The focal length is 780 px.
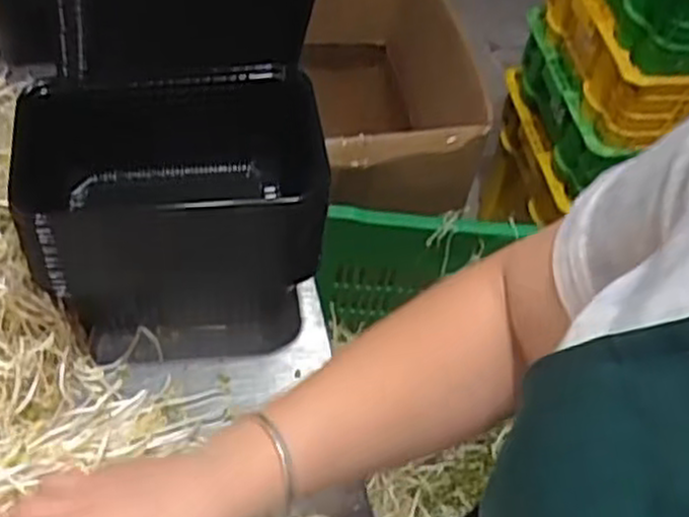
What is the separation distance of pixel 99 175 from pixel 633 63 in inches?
35.81

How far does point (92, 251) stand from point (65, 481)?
136 mm

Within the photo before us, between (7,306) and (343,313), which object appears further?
(343,313)

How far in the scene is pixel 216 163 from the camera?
0.535m

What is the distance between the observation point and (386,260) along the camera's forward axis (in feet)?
3.151

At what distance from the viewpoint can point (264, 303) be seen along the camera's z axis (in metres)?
0.525

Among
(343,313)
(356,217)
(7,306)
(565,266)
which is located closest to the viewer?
(565,266)

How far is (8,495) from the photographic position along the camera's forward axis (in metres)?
0.397

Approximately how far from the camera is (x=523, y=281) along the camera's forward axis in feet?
1.276

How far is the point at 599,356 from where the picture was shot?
0.259 meters

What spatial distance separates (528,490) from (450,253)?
0.713m

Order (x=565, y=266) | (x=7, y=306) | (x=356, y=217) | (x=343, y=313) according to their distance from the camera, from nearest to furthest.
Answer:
(x=565, y=266) → (x=7, y=306) → (x=356, y=217) → (x=343, y=313)

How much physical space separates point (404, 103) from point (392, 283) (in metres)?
0.876

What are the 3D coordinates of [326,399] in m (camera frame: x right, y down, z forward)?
(-0.010, 0.071, 0.381)

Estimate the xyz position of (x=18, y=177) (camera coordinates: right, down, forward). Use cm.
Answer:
(-21.7, -5.3, 50.6)

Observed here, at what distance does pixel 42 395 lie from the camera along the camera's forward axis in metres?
0.470

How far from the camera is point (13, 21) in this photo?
31.73 inches

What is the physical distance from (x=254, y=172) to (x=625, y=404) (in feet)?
1.136

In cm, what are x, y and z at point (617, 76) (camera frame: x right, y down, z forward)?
(38.2, -24.8, 126.2)

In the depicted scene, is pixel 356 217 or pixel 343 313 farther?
pixel 343 313

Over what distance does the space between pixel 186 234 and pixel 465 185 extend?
863 mm

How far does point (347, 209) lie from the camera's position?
930 millimetres
